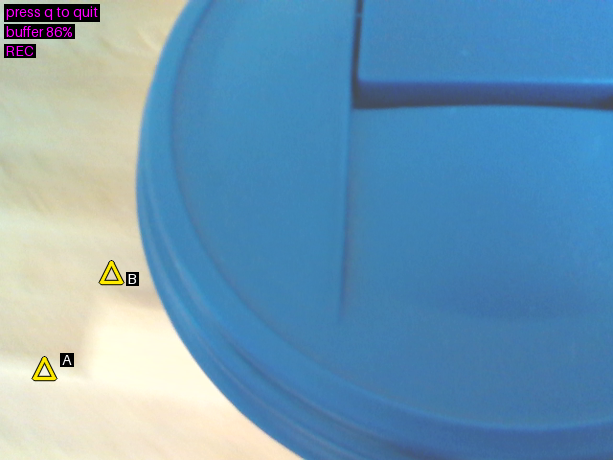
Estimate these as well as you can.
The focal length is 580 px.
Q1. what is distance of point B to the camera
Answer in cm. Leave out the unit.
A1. 41.6

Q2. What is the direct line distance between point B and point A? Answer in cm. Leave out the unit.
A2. 7.5

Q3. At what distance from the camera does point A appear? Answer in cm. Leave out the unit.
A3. 38.4

